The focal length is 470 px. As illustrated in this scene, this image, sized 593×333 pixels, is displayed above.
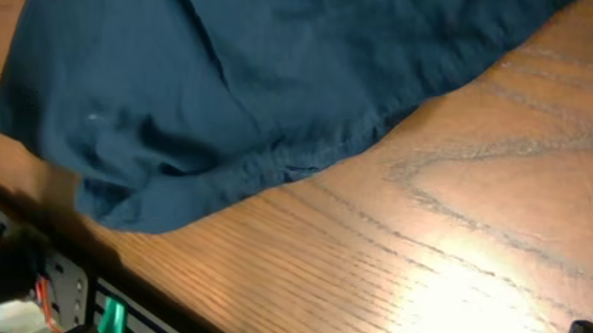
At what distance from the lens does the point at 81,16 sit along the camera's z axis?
1.281ft

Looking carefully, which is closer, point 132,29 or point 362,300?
point 362,300

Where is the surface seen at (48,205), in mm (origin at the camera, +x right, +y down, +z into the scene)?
(-254, 41, 494)

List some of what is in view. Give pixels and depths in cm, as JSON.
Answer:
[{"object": "shorts", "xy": [277, 65], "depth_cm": 26.6}]

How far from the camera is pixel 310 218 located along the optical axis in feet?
0.961

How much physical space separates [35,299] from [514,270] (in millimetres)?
429

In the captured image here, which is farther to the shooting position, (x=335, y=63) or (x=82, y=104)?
(x=82, y=104)

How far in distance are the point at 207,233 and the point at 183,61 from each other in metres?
0.124

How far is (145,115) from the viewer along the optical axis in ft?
1.165

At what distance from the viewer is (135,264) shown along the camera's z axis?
0.409 m

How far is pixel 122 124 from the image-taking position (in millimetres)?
368

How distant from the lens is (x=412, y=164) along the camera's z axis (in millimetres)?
250

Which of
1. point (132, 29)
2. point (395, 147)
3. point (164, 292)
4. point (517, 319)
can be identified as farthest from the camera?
point (164, 292)

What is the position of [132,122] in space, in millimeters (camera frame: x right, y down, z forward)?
(-122, -32, 362)

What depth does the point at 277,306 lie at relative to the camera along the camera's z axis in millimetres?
313

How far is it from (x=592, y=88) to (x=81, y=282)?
1.351ft

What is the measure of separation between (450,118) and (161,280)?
0.888 ft

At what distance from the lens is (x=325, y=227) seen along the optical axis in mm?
287
